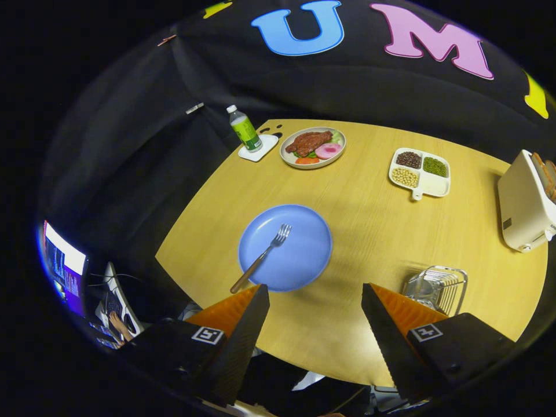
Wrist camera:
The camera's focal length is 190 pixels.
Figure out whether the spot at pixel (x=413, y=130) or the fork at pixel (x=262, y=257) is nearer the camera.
fork at pixel (x=262, y=257)
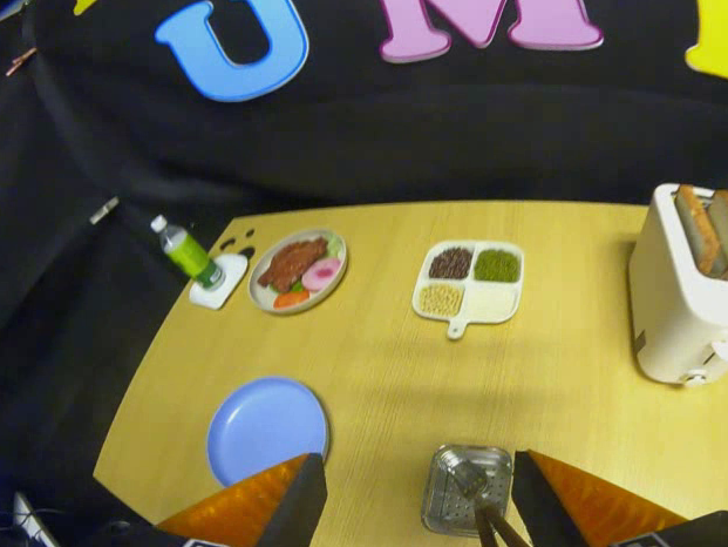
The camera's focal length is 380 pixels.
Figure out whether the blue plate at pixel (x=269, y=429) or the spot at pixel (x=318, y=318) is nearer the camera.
blue plate at pixel (x=269, y=429)
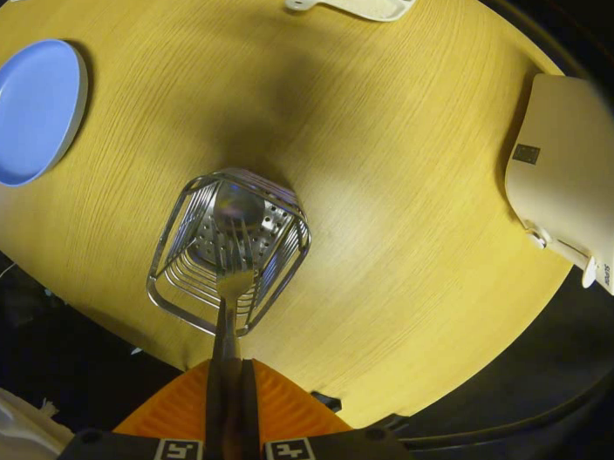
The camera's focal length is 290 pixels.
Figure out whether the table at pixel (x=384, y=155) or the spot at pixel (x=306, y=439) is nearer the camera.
spot at pixel (x=306, y=439)
